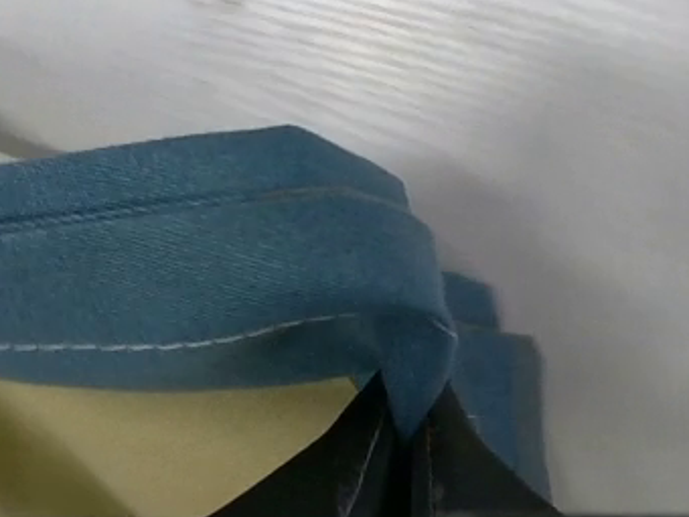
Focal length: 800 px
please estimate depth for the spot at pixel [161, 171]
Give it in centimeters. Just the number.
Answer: 13.5
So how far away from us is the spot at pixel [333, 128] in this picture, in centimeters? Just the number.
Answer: 19.8
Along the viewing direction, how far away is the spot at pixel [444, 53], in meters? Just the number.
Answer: 0.190
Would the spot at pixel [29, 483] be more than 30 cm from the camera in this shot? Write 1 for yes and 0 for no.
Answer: 0
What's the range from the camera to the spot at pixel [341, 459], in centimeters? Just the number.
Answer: 9.9
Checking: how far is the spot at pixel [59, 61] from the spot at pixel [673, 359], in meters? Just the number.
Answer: 0.169
